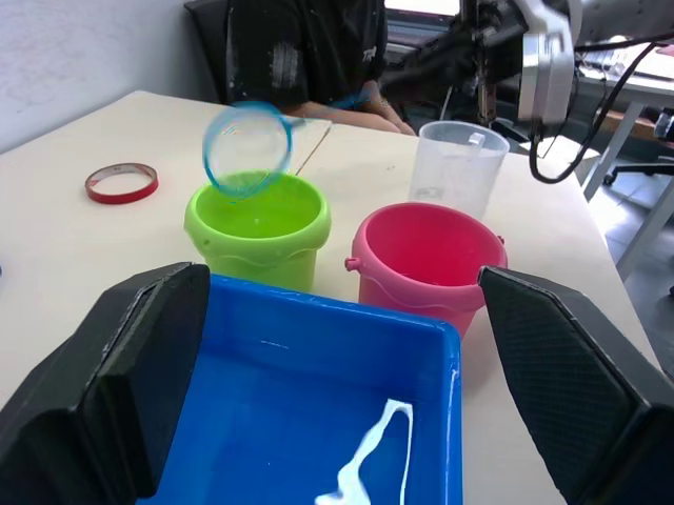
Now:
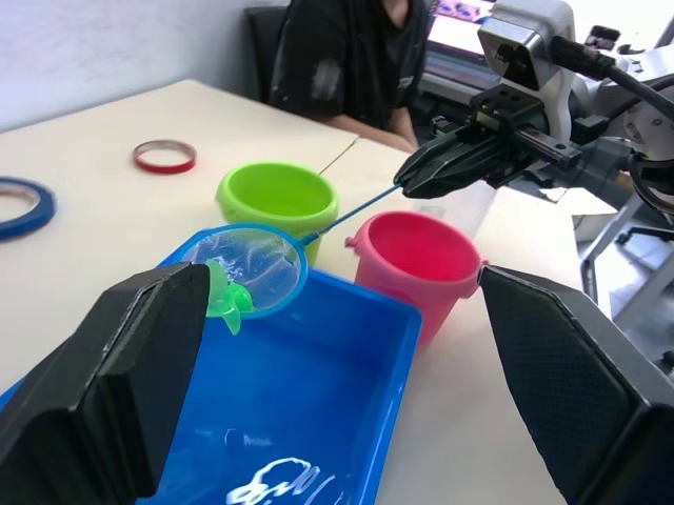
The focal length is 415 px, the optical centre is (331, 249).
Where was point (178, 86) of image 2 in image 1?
[126, 101]
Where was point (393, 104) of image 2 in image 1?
[360, 80]
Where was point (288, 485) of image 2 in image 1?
out of view
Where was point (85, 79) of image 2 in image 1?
[17, 109]
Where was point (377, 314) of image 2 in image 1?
[400, 339]
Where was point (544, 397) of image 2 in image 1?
on the gripper
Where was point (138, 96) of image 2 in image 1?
[83, 118]
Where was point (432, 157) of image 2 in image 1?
moved
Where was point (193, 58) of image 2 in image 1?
[136, 67]
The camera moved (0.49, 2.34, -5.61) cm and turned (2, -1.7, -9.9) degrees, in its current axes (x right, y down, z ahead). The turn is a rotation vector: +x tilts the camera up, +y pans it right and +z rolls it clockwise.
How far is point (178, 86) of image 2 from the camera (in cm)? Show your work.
Same point in image 1: (126, 101)
Lens distortion: small
Corrected for the turn = (126, 101) rotated by (-2, 1.7, 9.9) degrees = (170, 88)
Parallax in x = 170 − 178 = -8 px, too small to triangulate
Depth ≈ 90.0 cm
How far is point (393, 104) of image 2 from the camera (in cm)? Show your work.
Same point in image 1: (360, 80)
Lens distortion: small
Corrected for the turn = (360, 80) rotated by (-2, 1.7, 9.9) degrees = (399, 104)
Parallax in x = 399 − 393 = 6 px, too small to triangulate
Depth ≈ 99.1 cm
